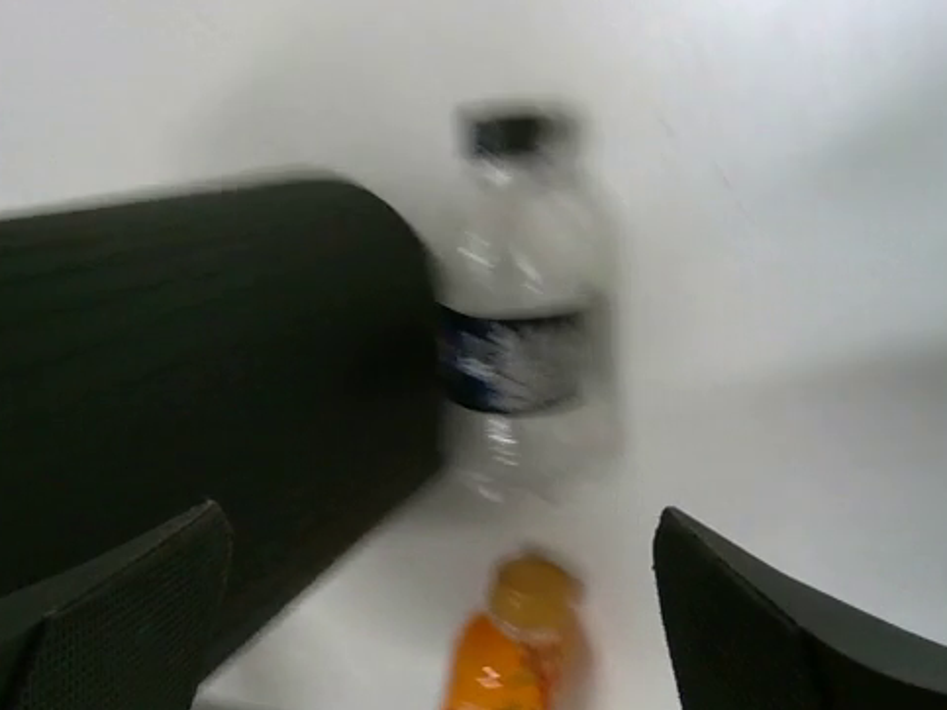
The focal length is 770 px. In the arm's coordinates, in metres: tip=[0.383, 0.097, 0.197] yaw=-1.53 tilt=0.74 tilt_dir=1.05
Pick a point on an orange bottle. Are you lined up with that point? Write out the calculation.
Orange bottle: at (514, 646)
Going straight down, the gripper lands at: (761, 287)
Offset right in the picture ~ -0.072 m
Offset up in the picture ~ -0.189 m
Picture right, in the arm's axes = (cos(yaw), sin(yaw)) = (cos(-1.53), sin(-1.53)) = (0.041, -0.999)
Picture up, in the arm's axes = (-sin(yaw), cos(yaw)) = (0.999, 0.041)
Move = offset right * picture right + offset up * picture up = -0.072 * (0.041, -0.999) + (-0.189) * (0.999, 0.041) = (-0.192, 0.064) m
Target = tip + move = (0.383, 0.097) + (-0.192, 0.064) = (0.191, 0.161) m
Distance to move = sqrt((-0.192)**2 + 0.064**2) = 0.202 m
Lined up (within 0.02 m)? 0.202 >= 0.02, so no
